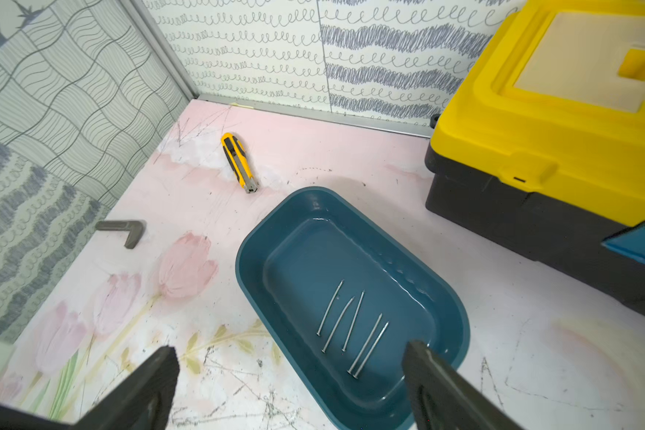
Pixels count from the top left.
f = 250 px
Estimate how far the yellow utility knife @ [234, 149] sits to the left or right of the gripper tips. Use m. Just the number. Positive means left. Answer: 0.108
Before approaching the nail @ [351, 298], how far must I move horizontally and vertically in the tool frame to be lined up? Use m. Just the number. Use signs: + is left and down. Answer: (-0.080, 0.144)
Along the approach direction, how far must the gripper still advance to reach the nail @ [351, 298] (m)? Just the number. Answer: 0.179
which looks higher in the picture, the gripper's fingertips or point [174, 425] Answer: the gripper's fingertips
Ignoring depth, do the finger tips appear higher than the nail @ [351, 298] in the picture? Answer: no
